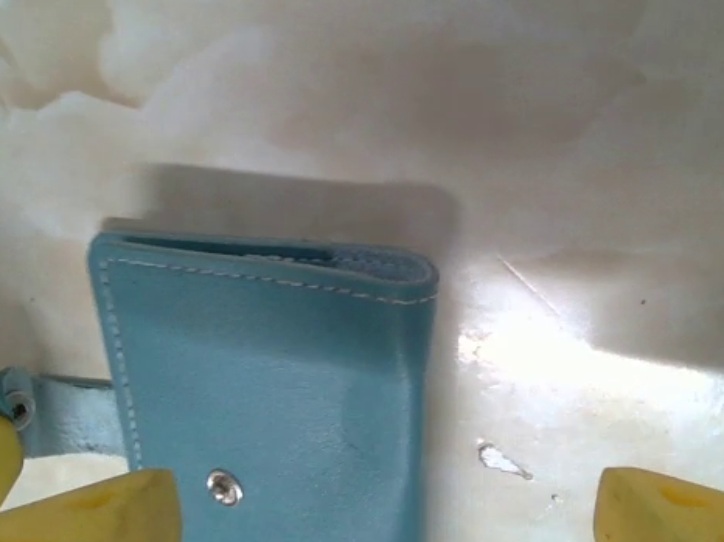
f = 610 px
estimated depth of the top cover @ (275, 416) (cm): 12.0
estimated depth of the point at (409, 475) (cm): 11.7
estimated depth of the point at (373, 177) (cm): 11.5
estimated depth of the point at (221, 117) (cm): 12.0
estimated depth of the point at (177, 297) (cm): 11.7
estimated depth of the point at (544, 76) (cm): 9.8
